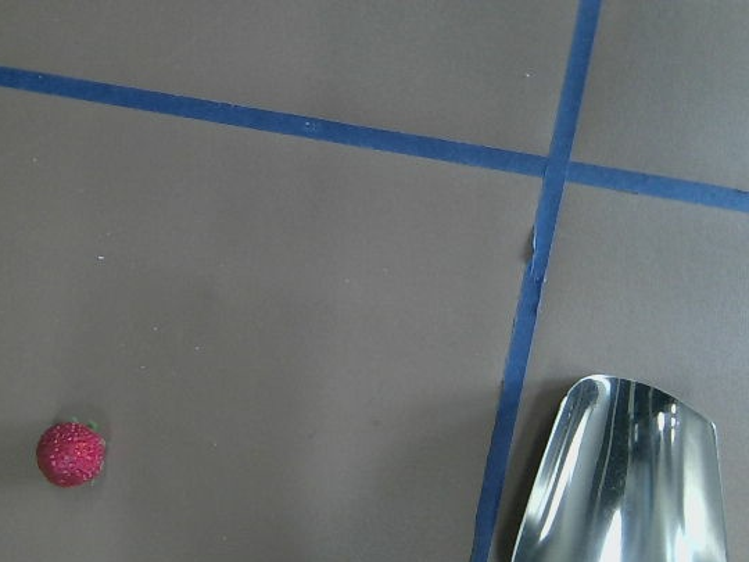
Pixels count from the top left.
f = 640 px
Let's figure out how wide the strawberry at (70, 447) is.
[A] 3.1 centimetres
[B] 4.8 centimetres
A
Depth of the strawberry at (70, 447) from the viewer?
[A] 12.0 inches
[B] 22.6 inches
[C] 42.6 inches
A
